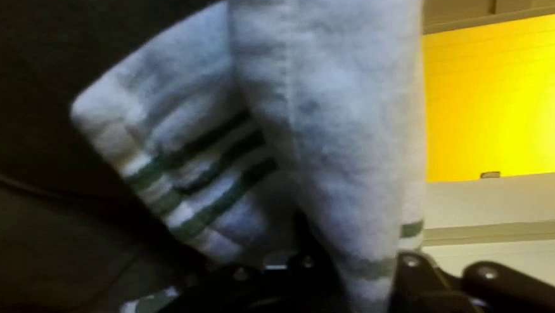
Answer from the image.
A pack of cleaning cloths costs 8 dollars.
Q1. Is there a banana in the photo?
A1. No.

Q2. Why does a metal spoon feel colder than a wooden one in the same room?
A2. Metal conducts heat away from your hand faster than wood does.

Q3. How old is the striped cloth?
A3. The photo can't show that.

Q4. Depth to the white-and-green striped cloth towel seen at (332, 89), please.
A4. 10.6 cm

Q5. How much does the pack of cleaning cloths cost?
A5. 8 dollars.

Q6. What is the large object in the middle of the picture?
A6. A striped cloth.

